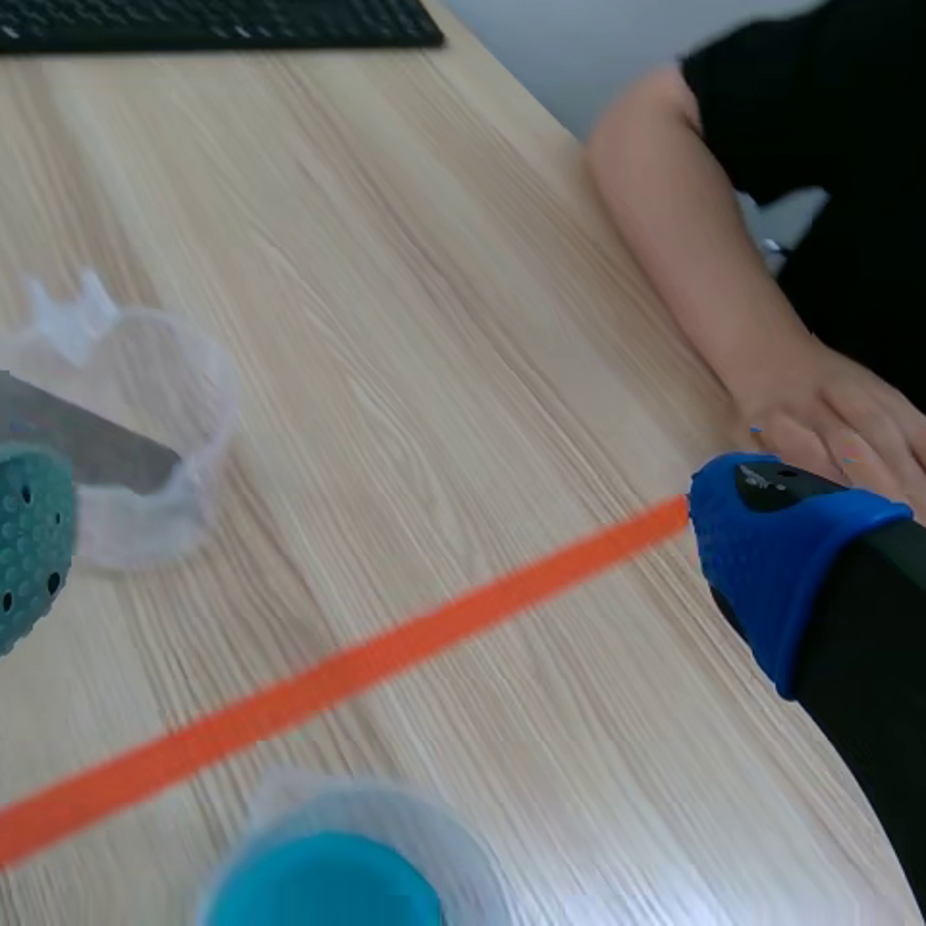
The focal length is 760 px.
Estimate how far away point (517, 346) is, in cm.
48.5
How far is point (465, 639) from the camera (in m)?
0.358
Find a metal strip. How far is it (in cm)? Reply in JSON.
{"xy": [8, 409], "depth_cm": 27.4}
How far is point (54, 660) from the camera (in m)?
0.308
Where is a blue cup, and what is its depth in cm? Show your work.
Location: (330, 874)
Edges: (224, 878), (425, 878)
Apparent size = 425 - 224 = 201 px
True size ≈ 6.8 cm
Depth = focal length * true size / apparent size = 760 * 6.8 / 201 = 25.7 cm
